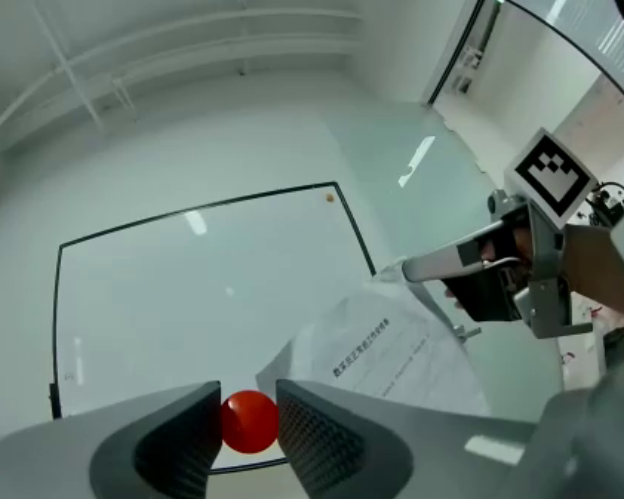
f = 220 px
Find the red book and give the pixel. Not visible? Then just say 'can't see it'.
can't see it

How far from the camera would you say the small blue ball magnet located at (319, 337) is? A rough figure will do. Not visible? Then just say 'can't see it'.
can't see it

How far off is the magnet located at (249, 424) from whoever took this picture? A rough figure will do. Not visible? Then just say 'can't see it'.
approx. 3 inches

Estimate, in the real 3D scene, the distance from the point at (186, 286) to the point at (257, 264). A rough figure will do.
approx. 10 inches

Give a pixel on the whiteboard, and its distance along the optical axis in inches. Not visible? Then just say 'can't see it'.
(202, 293), 25 inches

